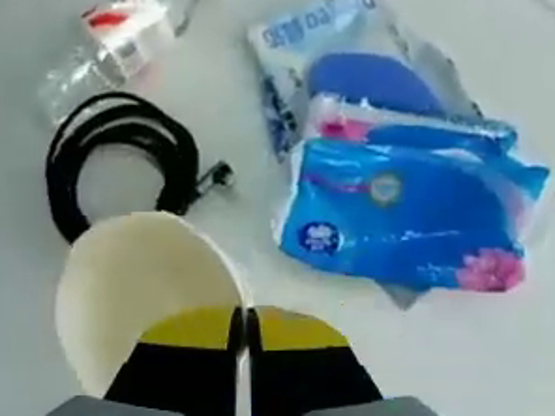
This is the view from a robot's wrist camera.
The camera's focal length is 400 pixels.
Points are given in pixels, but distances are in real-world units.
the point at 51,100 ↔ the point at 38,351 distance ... 17.1 centimeters
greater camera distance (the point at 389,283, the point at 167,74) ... the point at 167,74
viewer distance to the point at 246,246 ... 22.8 centimeters
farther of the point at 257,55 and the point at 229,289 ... the point at 257,55
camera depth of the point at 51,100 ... 23.2 centimeters
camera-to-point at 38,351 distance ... 21.1 centimeters
